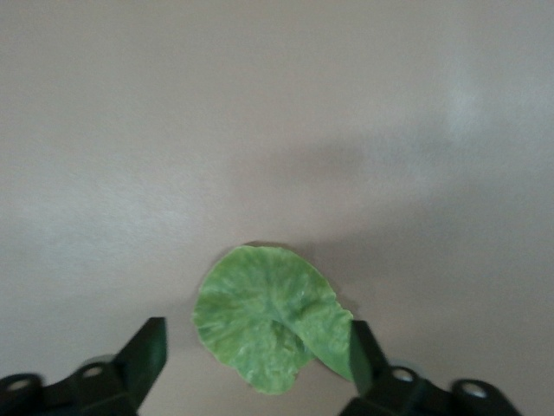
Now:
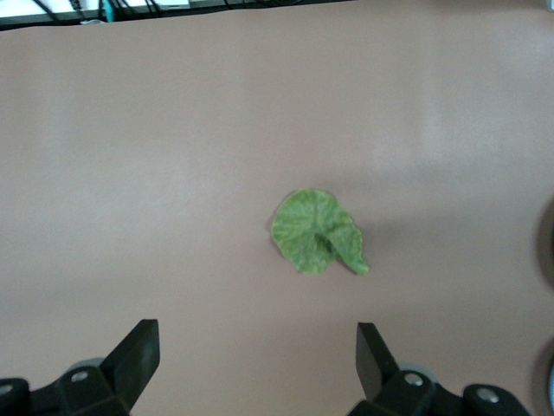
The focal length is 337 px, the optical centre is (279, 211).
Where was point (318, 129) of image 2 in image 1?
[262, 135]
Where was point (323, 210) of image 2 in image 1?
[281, 279]
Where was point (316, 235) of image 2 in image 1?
[274, 323]
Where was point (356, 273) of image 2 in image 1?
[350, 383]
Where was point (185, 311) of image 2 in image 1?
out of view
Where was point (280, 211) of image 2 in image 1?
[204, 288]
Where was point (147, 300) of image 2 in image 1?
out of view
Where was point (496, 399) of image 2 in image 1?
on the gripper
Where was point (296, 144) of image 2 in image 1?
[224, 165]
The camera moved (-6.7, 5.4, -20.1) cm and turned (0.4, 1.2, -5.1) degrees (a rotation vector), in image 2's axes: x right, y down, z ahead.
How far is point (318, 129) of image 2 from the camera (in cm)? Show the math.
Match in image 1: (262, 135)
Lens distortion: small
Corrected for the turn = (262, 135) rotated by (-0.4, -1.2, 5.1) degrees = (262, 136)
Shift in x = 262 - 318 = -56 px
Pixels from centre = 262 - 279 = -17 px
Depth = (focal length · move right - pixels from centre · move ahead) / shift = (337 · (-6.7) - (-17) · (-20.1)) / (-56) = (-2257.9 - 341.7) / (-56) = -2599.6 / (-56) = 46.4 cm
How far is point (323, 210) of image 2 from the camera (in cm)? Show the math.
Match in image 1: (281, 279)
Lens distortion: small
Corrected for the turn = (281, 279) rotated by (-0.4, -1.2, 5.1) degrees = (268, 281)
Shift in y = 281 - 210 = 71 px
Pixels from centre = 281 - 211 = 70 px
Depth = (focal length · move down - pixels from centre · move ahead) / shift = (337 · 5.4 - 70 · (-20.1)) / 71 = (1819.8 - (-1407)) / 71 = 3226.8 / 71 = 45.4 cm
